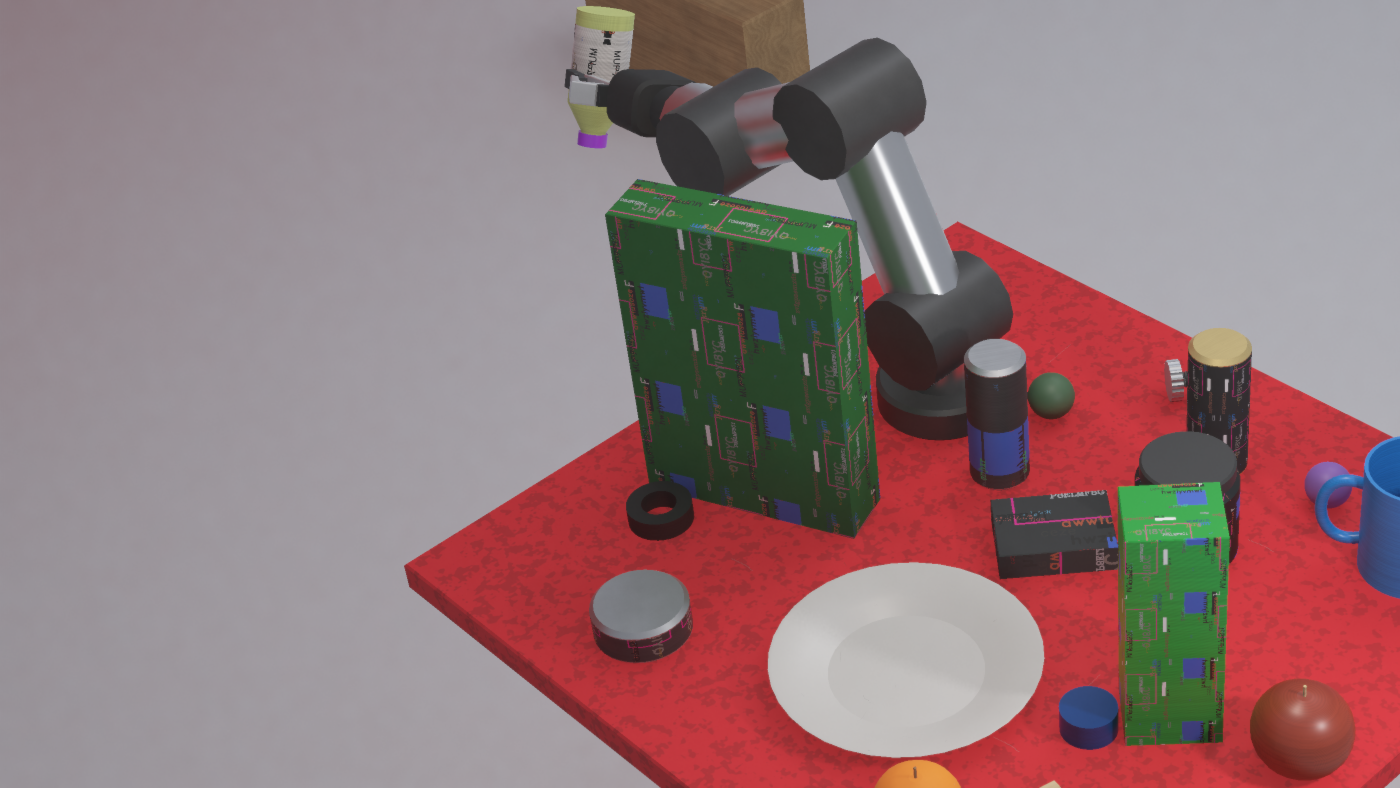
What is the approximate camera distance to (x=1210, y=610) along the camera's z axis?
1.728m

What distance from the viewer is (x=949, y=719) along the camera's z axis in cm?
185.7

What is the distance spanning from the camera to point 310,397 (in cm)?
342.0

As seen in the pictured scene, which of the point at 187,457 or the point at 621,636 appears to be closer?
the point at 621,636

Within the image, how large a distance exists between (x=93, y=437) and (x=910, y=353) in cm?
169.0

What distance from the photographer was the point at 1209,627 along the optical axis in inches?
68.44

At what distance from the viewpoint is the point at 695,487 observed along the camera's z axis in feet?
6.901

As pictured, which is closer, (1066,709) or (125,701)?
(1066,709)

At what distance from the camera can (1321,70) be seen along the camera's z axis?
12.513ft

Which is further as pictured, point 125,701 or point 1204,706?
point 125,701

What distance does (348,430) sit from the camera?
10.980ft

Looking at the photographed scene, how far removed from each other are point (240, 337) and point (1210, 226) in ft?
4.823

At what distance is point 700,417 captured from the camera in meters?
2.045

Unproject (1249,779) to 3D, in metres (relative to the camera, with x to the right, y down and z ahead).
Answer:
(0.417, 0.293, 1.781)

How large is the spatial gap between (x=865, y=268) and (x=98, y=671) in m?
1.264

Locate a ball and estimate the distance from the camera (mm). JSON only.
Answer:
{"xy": [1051, 395], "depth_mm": 2117}

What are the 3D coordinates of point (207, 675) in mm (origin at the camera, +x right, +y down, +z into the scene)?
(-625, 357, 2976)

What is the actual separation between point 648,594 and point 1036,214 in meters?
1.762
